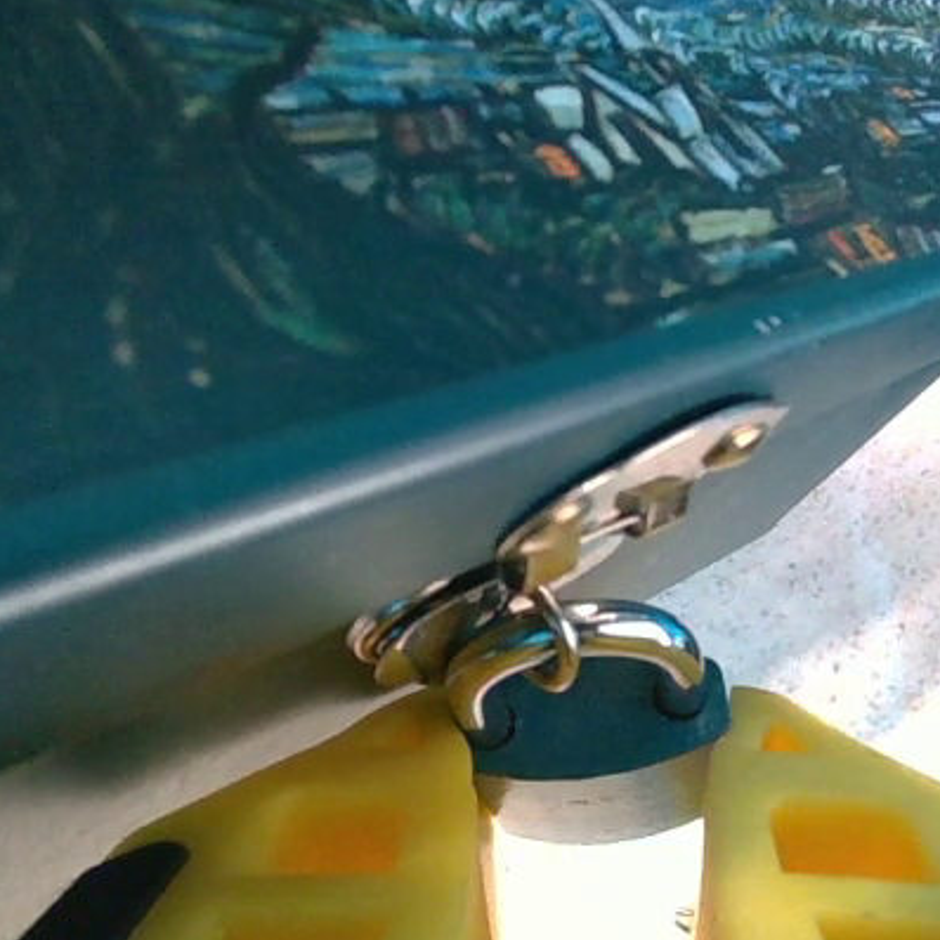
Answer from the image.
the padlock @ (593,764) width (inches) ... 0.9
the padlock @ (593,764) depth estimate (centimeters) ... 7.3
